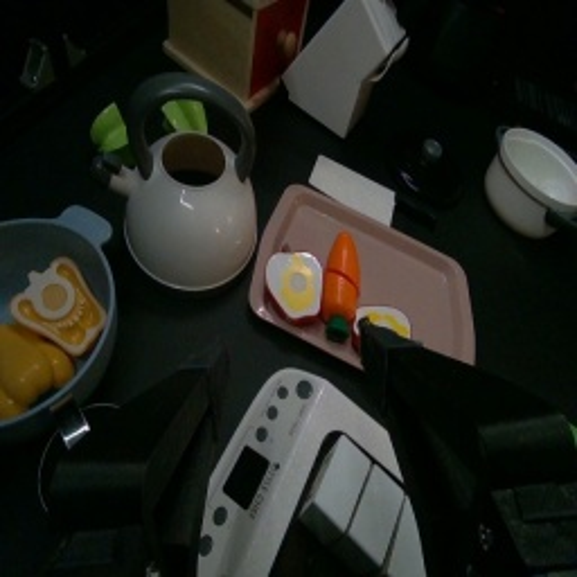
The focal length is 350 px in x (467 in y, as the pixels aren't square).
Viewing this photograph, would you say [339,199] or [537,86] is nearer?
[339,199]

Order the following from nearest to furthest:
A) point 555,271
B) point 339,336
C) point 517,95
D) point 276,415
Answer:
point 276,415 → point 339,336 → point 555,271 → point 517,95

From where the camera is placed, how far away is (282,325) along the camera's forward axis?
334mm

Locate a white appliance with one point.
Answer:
(307, 485)

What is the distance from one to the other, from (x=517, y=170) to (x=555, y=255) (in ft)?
0.362

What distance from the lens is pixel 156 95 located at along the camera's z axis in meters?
0.253

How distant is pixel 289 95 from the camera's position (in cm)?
51.9

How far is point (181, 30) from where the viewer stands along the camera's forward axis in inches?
19.26

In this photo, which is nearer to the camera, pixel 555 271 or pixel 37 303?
pixel 37 303

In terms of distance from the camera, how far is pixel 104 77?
18.55 inches

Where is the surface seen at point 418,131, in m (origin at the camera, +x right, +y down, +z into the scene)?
(0.199, -0.185, 0.545)

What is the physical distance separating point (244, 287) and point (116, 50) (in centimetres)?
35.7

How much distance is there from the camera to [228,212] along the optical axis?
313 millimetres

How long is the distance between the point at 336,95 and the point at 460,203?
0.210m

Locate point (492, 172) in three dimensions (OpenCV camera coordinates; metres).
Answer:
(0.294, -0.129, 0.508)

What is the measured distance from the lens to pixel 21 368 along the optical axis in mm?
240

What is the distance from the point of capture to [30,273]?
27.5 centimetres

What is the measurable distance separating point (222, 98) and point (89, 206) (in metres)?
0.193
